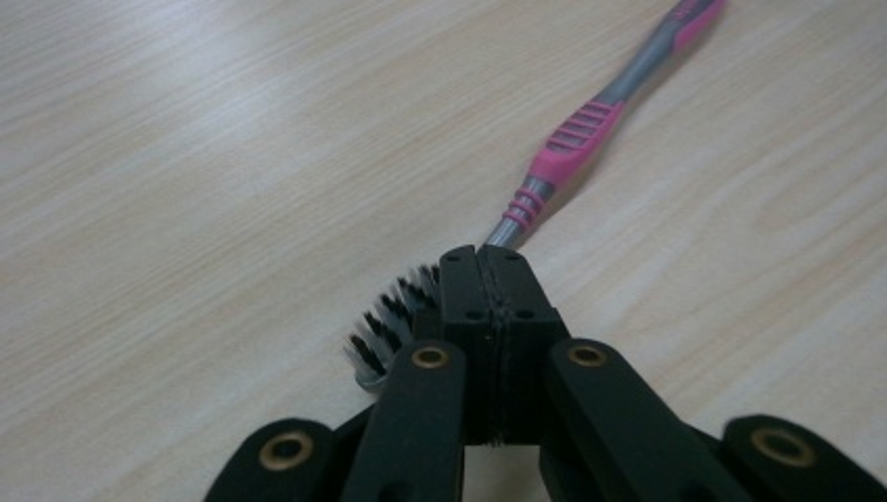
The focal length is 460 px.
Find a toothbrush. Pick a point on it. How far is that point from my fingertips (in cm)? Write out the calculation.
Where the fingertips would meet: pixel (482, 281), depth ≈ 11.4 cm
Toothbrush: pixel (578, 139), depth ≈ 13.4 cm
Forward = object depth - fingertip depth = 13.4 - 11.4 = 2.0 cm
Right of the fingertips ≈ 3.0 cm
Down from the fingertips ≈ -4.1 cm
Straight-line distance = sqrt(forward^2 + right^2 + down^2) = sqrt(2.0^2 + 3.0^2 + (-4.1)^2) = 5.5 cm
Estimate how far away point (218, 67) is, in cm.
17.5
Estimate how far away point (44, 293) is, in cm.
13.3
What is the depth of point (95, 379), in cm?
11.9
